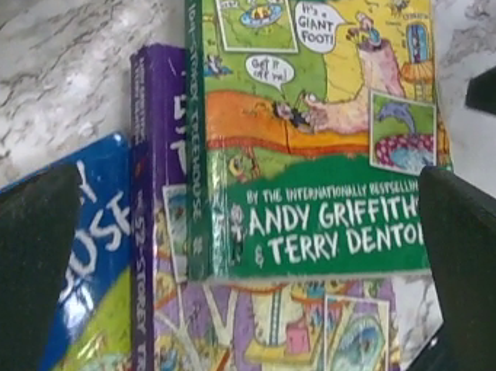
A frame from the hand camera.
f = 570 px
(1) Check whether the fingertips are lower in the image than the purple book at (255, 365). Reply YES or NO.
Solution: NO
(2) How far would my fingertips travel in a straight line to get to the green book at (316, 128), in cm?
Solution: 11.2cm
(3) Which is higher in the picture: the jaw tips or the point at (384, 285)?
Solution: the jaw tips
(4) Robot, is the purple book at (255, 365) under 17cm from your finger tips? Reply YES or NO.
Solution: YES
